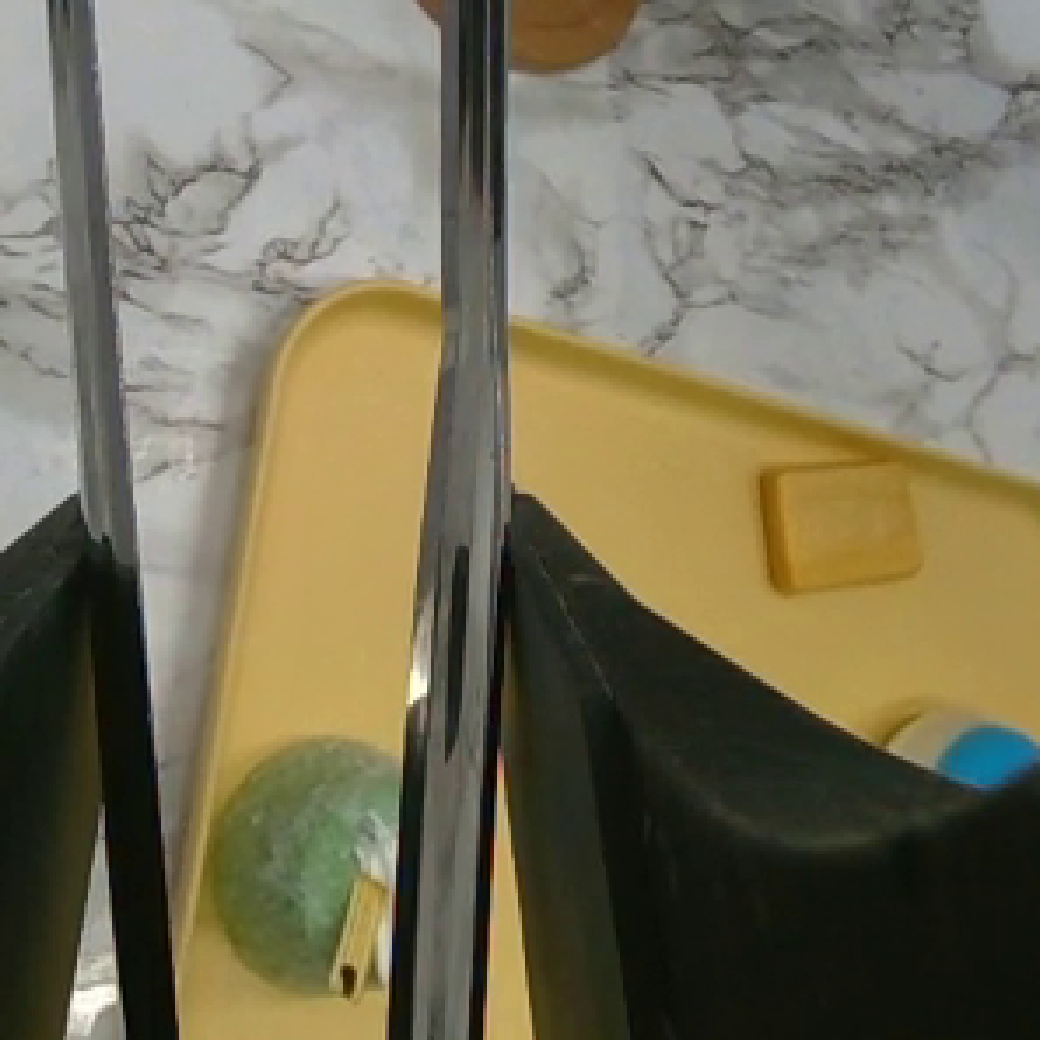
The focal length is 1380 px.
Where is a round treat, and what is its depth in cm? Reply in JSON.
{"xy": [306, 824], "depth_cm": 29.5}
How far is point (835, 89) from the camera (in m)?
0.46
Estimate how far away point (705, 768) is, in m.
0.07
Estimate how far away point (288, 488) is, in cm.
33.6
